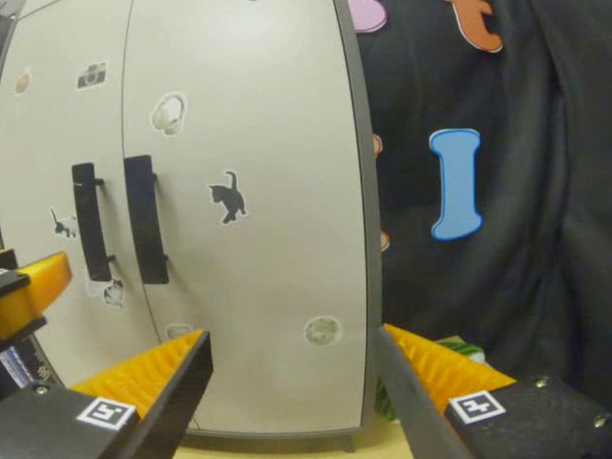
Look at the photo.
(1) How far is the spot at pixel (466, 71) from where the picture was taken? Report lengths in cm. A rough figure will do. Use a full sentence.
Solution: The range from the camera to the spot at pixel (466, 71) is 61 cm.
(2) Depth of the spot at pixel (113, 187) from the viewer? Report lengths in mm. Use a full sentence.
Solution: The range from the camera to the spot at pixel (113, 187) is 298 mm.
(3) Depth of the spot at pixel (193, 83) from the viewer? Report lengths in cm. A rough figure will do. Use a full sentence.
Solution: Measured from the camera, the spot at pixel (193, 83) is 28 cm away.
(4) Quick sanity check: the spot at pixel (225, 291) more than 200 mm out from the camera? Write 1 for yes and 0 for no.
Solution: 1
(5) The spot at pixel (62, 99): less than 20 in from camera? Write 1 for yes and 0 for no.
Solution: 1
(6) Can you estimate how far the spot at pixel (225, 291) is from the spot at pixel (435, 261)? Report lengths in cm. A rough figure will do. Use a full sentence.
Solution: As the crow flies, the spot at pixel (435, 261) to the spot at pixel (225, 291) is 56 cm.
